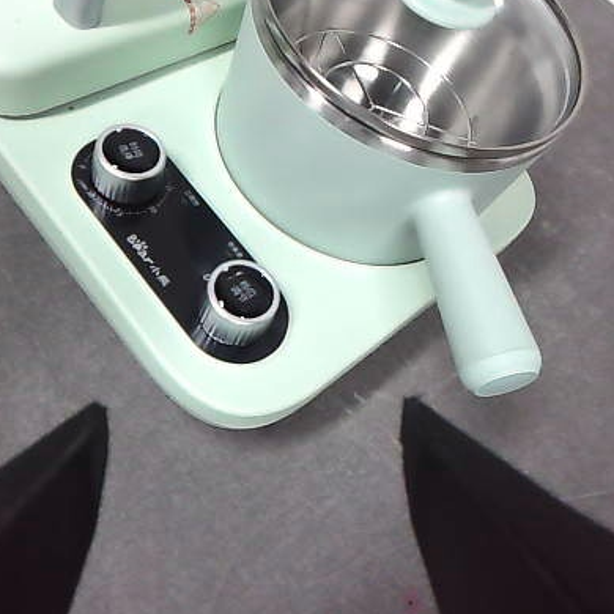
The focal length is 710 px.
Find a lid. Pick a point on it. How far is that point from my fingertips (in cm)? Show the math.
Where the fingertips would meet: at (259, 424), depth ≈ 12.3 cm
Lid: at (403, 76), depth ≈ 37.9 cm
Forward = object depth - fingertip depth = 37.9 - 12.3 = 25.6 cm
Right of the fingertips ≈ 7.9 cm
Down from the fingertips ≈ -12.5 cm
Distance = sqrt(forward^2 + right^2 + down^2) = sqrt(25.6^2 + 7.9^2 + (-12.5)^2) = 29.6 cm
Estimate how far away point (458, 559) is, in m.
0.095
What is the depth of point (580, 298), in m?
0.457
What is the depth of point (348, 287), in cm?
34.6
